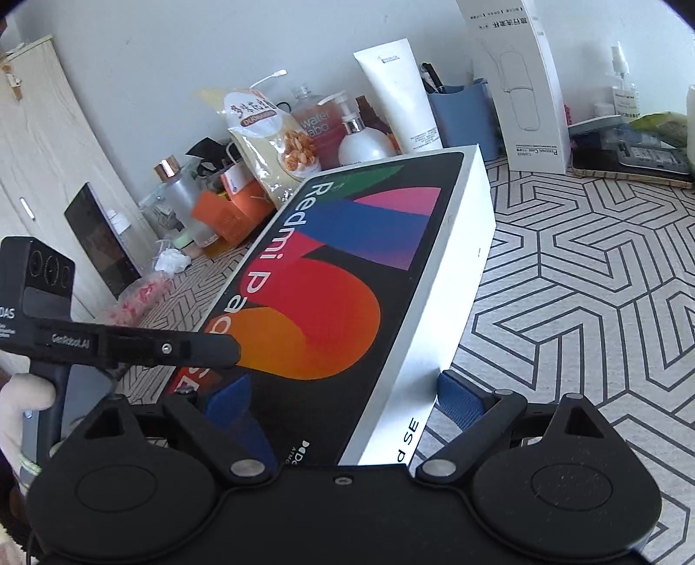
Input: From this vantage point, how far off is the spot at pixel (596, 329) in inches? Number only.
Output: 5.7
Input: Camera-to-spot at pixel (143, 98) range in inches? Number only.
Output: 23.1
Input: what is distance of the spot at pixel (590, 214) to the camera
I need it in inches. Number only.
Output: 8.4
Input: is the spot at pixel (516, 92) behind the spot at pixel (449, 192) depth-wise
True or false?
Output: True
Input: Where along the depth axis is the spot at pixel (298, 34), counting from the camera in inches? Number only.
Output: 14.9
Input: What distance is there between the spot at pixel (385, 184) and the spot at pixel (590, 214) in inches? Number only.
Output: 7.4
